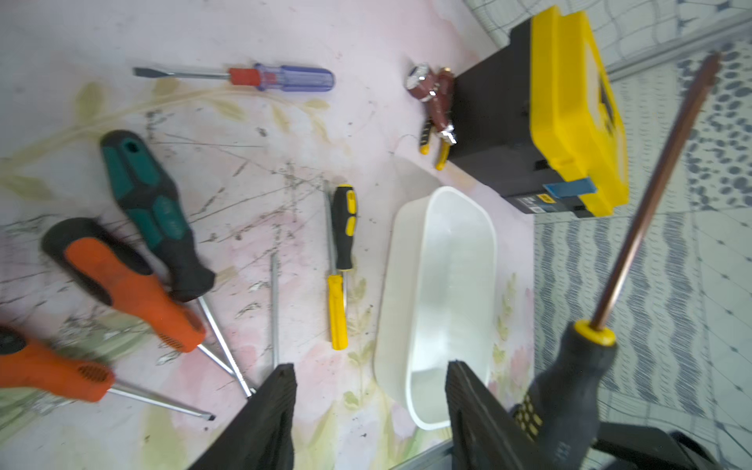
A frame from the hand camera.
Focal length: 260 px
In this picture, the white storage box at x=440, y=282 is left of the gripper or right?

right

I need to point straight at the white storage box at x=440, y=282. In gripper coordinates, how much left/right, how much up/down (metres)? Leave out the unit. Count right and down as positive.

(0.104, 0.158)

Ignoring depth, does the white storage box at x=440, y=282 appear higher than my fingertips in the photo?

yes

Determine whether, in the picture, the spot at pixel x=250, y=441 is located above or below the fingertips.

below

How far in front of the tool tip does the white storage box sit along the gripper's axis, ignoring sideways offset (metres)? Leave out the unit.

0.256

